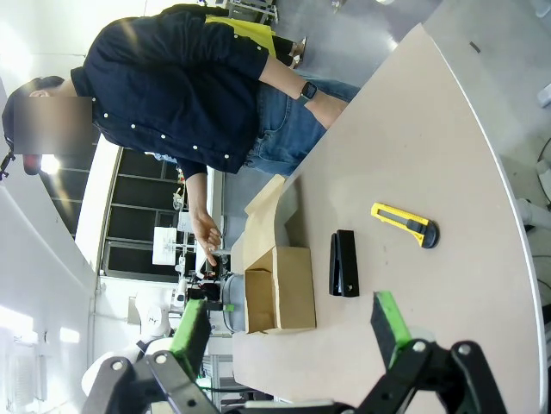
**Question:** Who's closer to the camera, point column 46, row 272 or point column 76, row 364?
**Answer:** point column 46, row 272

**Question:** Tell me the distance between the camera and point column 52, row 313.
**Answer:** 3.08 m

**Question:** Is point column 52, row 62 further away from the camera than point column 306, row 34?
**Answer:** yes

**Question:** Check which of point column 62, row 241 and point column 478, row 70 is farther from the camera.
**Answer:** point column 62, row 241

